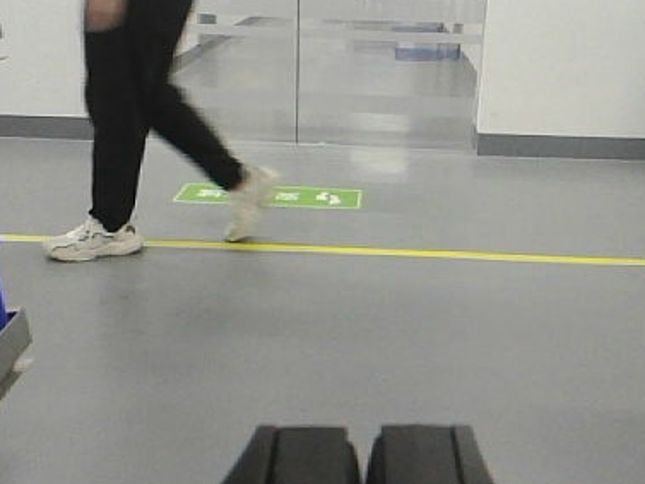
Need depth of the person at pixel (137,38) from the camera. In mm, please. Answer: 2360 mm.
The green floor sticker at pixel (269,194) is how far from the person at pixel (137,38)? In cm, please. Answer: 72.8 cm.
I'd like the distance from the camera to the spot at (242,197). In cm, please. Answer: 280.9 cm.
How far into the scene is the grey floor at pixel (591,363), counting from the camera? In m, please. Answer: 2.064 m.
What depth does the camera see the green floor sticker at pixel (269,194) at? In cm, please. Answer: 286.6 cm.
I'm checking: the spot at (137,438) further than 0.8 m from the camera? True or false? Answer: True.
